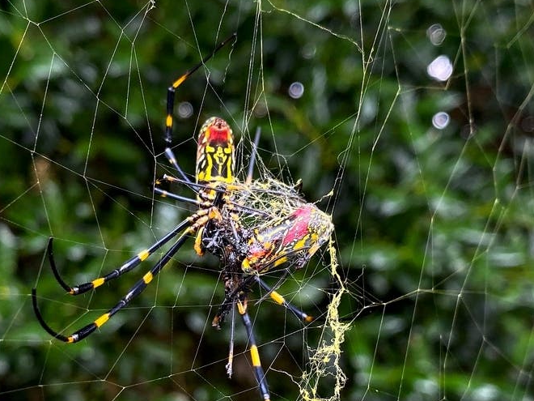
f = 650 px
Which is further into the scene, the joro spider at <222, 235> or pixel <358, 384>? pixel <358, 384>
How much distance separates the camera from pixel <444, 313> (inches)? about 7.6 in
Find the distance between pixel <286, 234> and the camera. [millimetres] about 124 mm
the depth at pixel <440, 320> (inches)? about 7.4 in
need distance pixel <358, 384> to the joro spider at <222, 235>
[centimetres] about 6.1 cm
